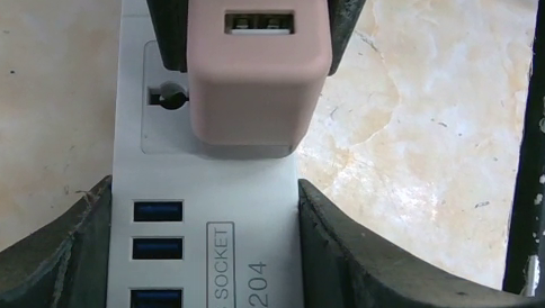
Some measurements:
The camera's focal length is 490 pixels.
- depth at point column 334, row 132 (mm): 182
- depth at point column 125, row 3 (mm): 136
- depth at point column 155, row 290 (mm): 118
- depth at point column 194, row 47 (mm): 85
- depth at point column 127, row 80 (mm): 130
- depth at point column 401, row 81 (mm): 193
